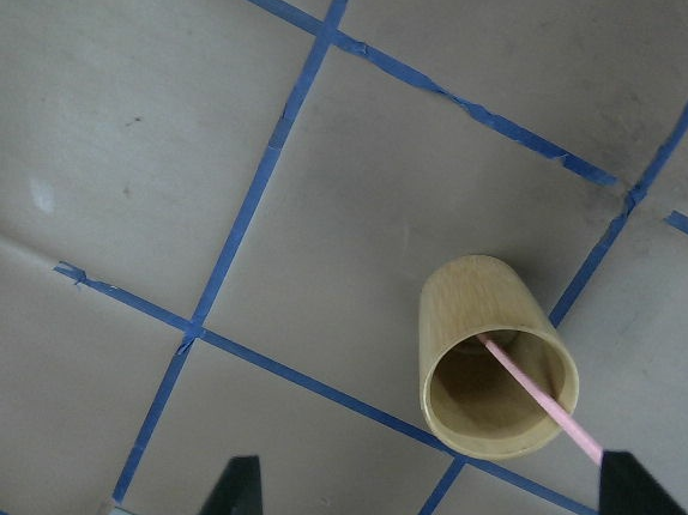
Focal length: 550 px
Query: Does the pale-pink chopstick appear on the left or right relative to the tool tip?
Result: right
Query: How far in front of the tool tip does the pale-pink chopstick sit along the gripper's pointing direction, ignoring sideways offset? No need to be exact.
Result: roughly 138 mm
